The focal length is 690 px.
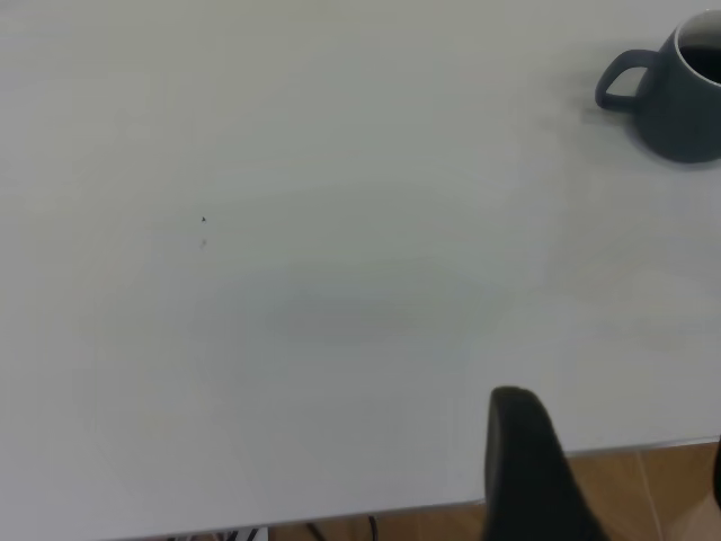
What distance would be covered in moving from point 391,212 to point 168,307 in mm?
184

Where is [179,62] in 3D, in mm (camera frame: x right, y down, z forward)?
(-166, -191, 614)

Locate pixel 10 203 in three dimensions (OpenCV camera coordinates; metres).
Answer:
(-0.285, -0.060, 0.555)

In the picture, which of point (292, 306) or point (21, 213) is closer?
point (292, 306)

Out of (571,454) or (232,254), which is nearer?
(571,454)

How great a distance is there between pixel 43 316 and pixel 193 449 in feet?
0.51

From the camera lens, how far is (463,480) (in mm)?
452

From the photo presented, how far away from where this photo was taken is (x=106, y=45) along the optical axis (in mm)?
625

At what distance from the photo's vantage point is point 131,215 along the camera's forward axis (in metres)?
0.55

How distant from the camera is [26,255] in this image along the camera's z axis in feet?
1.75

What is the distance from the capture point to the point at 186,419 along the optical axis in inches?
18.72

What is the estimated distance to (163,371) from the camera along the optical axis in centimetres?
49.1

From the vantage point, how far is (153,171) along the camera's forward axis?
0.56 meters

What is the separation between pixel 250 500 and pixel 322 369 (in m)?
0.10

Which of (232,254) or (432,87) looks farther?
(432,87)

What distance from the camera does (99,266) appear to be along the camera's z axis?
52.9cm

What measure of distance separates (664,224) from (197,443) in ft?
1.24

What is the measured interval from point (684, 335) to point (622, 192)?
4.81 inches

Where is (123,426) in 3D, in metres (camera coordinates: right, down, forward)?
(-0.167, 0.101, 0.475)

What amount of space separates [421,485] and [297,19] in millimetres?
424

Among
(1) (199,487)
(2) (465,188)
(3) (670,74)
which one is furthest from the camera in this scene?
(2) (465,188)

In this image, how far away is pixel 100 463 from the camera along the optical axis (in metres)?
0.47

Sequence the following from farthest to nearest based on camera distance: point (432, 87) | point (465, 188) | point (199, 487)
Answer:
point (432, 87) > point (465, 188) > point (199, 487)
